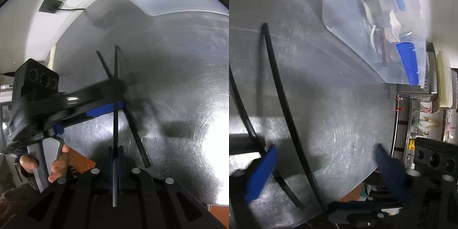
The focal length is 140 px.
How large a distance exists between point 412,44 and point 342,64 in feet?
0.424

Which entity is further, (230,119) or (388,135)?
(388,135)

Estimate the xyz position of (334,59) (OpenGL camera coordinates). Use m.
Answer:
(-0.014, 0.093, -0.217)

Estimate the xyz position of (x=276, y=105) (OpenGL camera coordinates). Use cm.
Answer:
(-7.4, 1.1, -13.9)

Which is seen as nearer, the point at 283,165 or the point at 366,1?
the point at 366,1

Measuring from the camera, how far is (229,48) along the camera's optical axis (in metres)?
0.083

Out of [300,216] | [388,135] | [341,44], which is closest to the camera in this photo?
[300,216]

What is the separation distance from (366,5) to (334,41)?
0.101 m

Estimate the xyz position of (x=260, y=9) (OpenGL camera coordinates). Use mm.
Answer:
(-89, 121, -97)

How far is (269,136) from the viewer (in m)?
0.132

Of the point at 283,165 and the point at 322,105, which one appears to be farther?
the point at 322,105

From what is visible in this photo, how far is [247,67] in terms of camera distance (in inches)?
4.08

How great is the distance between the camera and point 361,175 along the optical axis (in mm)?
358

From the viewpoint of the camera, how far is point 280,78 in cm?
13.1

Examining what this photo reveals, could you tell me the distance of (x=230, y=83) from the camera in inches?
3.60

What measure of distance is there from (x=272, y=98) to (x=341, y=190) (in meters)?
0.247

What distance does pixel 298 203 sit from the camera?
0.170 meters

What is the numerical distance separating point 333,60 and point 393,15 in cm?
12.6

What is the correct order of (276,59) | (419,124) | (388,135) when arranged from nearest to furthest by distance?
(276,59) < (388,135) < (419,124)

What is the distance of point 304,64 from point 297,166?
13.9 cm

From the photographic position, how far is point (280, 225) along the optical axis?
5.46 inches

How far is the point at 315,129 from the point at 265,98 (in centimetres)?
8.9

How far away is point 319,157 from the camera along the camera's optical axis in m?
0.206
